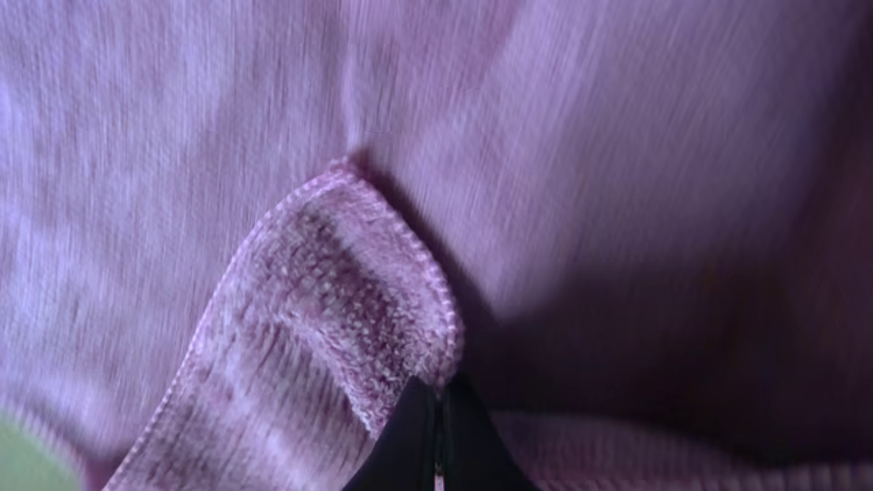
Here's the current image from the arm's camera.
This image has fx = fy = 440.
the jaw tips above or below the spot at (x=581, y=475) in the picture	Above.
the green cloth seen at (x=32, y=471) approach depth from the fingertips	3.1 centimetres.
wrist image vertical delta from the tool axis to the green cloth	6.1 centimetres down.
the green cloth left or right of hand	Left.
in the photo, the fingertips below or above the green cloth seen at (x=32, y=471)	Above.
